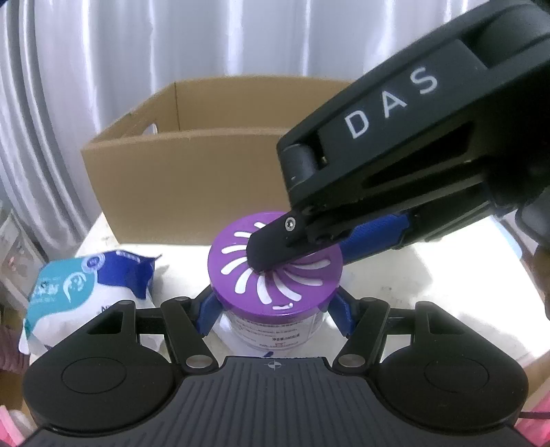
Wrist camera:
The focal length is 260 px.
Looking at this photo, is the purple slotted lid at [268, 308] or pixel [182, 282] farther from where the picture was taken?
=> pixel [182, 282]
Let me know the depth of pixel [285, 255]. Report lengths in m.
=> 0.091
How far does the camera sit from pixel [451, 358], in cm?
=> 5.3
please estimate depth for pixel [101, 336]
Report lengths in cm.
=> 6.1
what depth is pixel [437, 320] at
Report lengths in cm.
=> 7.6
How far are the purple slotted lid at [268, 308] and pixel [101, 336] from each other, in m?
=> 0.064
